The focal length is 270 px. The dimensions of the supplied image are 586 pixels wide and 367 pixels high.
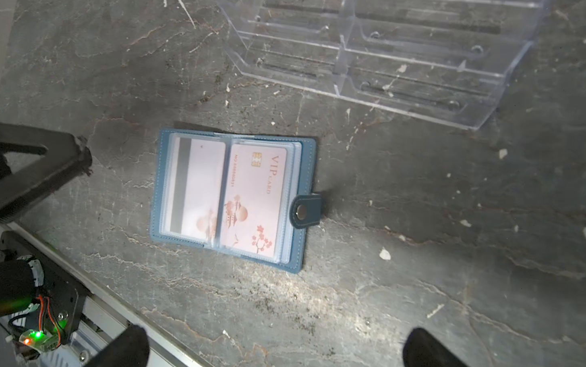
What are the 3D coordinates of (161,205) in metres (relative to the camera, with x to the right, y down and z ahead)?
(-0.135, 0.021, 0.270)

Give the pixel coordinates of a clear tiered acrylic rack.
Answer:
(388, 26)

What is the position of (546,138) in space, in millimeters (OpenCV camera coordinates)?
(155, -26, 176)

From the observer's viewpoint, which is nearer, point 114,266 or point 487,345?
point 487,345

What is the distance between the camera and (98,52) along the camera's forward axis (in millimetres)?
336

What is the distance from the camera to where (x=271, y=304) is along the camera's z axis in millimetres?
232

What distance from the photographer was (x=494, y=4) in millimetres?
190

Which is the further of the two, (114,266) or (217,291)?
(114,266)

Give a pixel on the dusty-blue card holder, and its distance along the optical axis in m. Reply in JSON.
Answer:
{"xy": [305, 168], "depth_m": 0.220}

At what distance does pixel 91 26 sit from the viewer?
13.59 inches

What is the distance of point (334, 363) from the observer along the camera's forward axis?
211mm

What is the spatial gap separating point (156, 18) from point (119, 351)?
1.099ft

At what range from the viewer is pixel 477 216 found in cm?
18.6

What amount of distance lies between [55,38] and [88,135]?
166 millimetres

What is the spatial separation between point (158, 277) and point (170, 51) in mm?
229

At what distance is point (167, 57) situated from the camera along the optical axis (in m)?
0.293

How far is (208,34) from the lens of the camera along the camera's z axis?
0.274 meters

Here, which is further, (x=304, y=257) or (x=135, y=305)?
(x=135, y=305)

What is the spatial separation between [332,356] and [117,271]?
25.1cm
